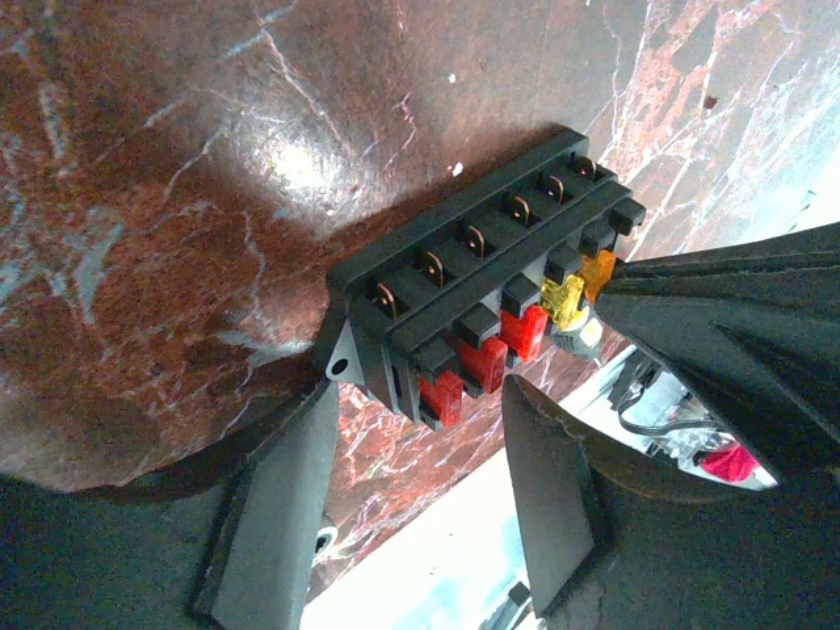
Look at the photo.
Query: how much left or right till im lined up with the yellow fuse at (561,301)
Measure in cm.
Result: right 5
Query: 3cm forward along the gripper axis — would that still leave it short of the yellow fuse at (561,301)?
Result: no
